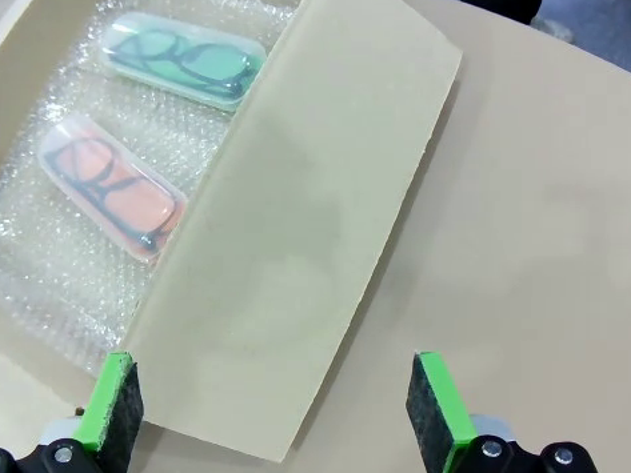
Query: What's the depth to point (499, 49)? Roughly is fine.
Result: 38 centimetres
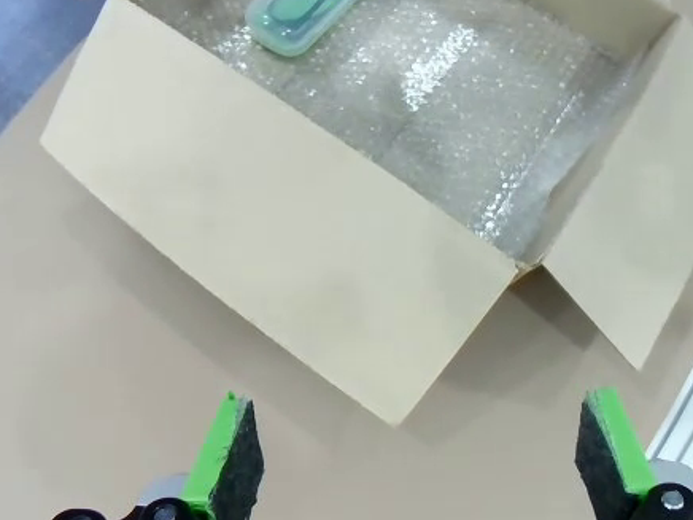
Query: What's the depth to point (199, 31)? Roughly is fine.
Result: 45 centimetres
